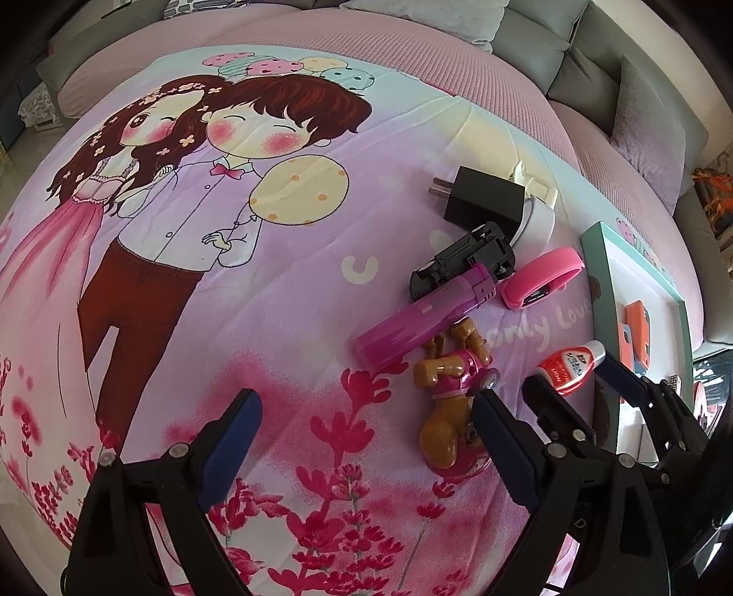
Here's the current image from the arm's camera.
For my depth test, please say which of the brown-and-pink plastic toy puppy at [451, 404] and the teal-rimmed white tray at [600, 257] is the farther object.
teal-rimmed white tray
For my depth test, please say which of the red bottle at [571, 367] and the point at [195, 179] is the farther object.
point at [195, 179]
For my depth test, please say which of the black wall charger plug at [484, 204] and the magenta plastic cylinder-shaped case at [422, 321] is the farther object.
black wall charger plug
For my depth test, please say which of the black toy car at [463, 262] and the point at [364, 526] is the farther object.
black toy car at [463, 262]
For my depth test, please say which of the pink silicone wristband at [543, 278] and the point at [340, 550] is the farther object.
pink silicone wristband at [543, 278]
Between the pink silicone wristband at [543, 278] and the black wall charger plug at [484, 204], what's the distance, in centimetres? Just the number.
5.9
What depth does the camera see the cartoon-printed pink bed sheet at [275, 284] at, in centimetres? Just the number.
14.2
